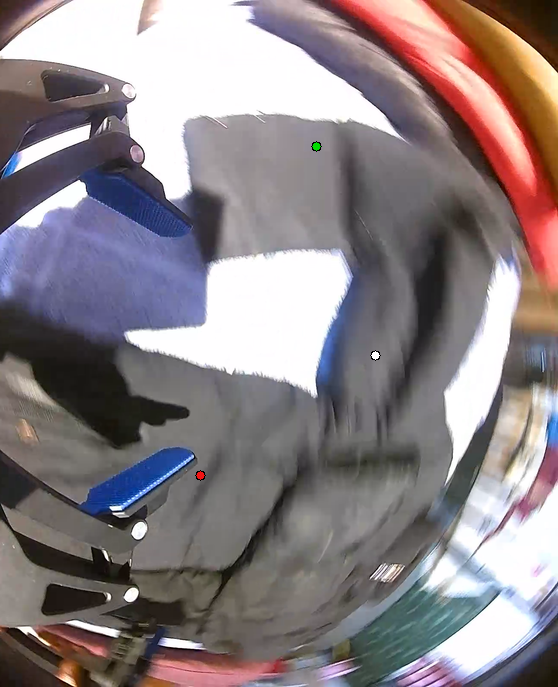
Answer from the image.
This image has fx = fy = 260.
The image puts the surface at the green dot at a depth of 172 millimeters.
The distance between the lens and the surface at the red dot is 180 millimeters.
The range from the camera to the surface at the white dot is 188 millimeters.
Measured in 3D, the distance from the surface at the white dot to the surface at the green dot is 177 millimeters.
